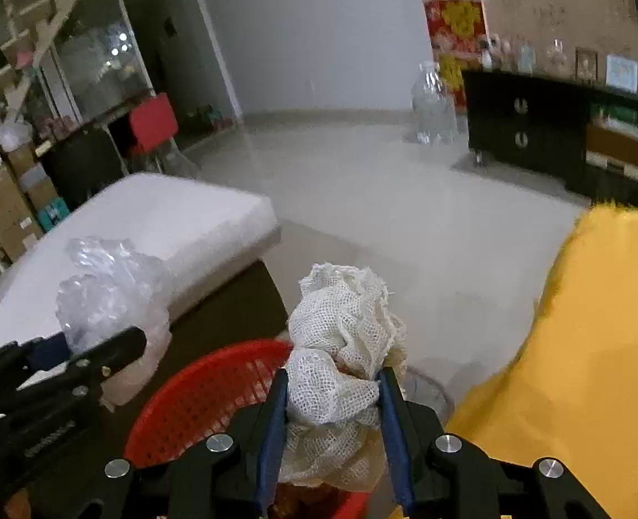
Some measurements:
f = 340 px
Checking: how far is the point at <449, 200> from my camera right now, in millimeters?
1189 mm, roughly.
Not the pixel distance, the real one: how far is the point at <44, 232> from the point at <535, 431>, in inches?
Straight line: 102 in.
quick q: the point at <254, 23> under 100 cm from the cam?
no
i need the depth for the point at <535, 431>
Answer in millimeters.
Roughly 178 mm from the viewpoint.
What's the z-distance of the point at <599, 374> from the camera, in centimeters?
The camera is 19 cm from the point at <599, 374>.
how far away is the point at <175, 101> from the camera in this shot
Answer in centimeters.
Looks like 416 cm.
